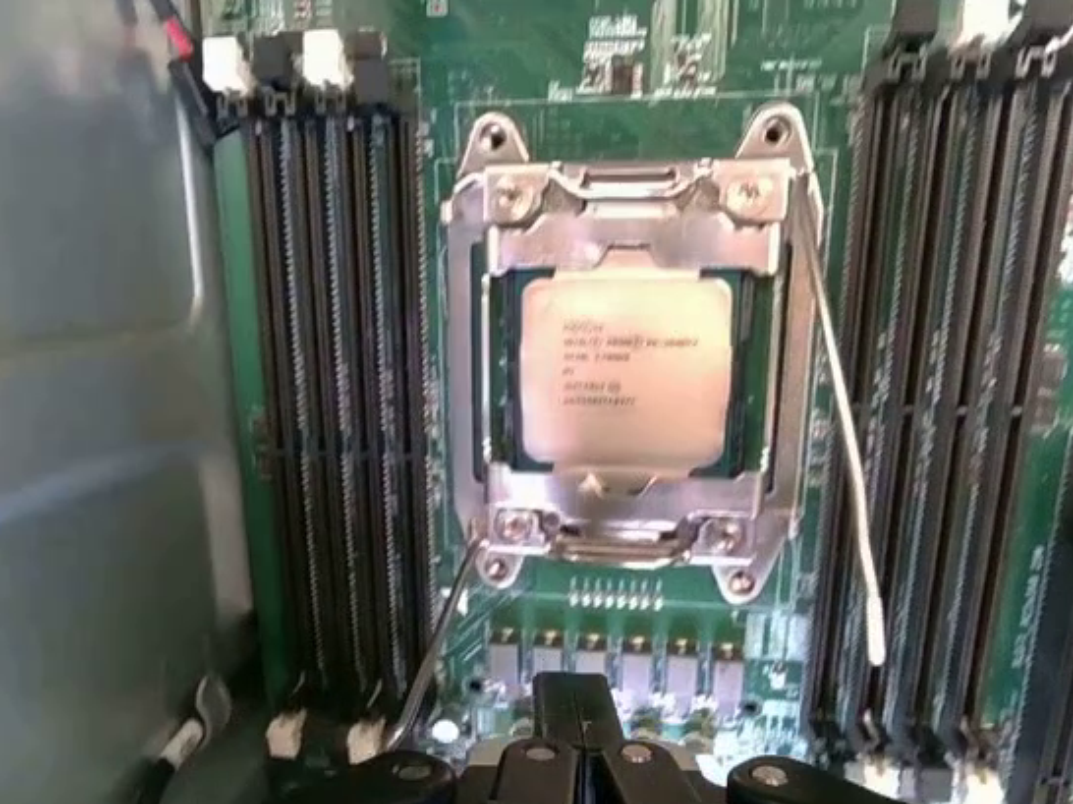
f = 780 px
Quick check: the cpu wider than 10cm?

no

The cpu — depth? No need to be exact.

16cm

How far into the scene is the green motherboard, counting from the camera? No need to be exact.

15cm

